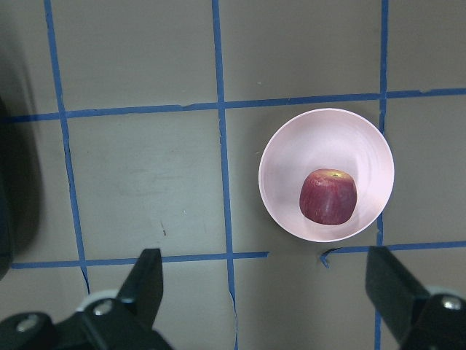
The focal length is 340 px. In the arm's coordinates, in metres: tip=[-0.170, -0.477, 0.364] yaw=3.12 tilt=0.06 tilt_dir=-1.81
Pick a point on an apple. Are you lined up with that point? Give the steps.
Apple: pixel (329, 195)
Spot straight below the gripper: (249, 164)
Gap right in the image ~ 0.104 m
Gap up in the image ~ -0.034 m
Image right, in the arm's axes = (cos(yaw), sin(yaw)) = (cos(3.12), sin(3.12)) = (-1.000, 0.022)
Image up, in the arm's axes = (-sin(yaw), cos(yaw)) = (-0.022, -1.000)
Move = gap right * image right + gap up * image up = 0.104 * (-1.000, 0.022) + (-0.034) * (-0.022, -1.000) = (-0.103, 0.036) m
Target = tip + move = (-0.170, -0.477) + (-0.103, 0.036) = (-0.273, -0.441) m
Length of the move = sqrt((-0.103)**2 + 0.036**2) = 0.109 m
Lined up (within 0.02 m)? 0.109 >= 0.02, so no
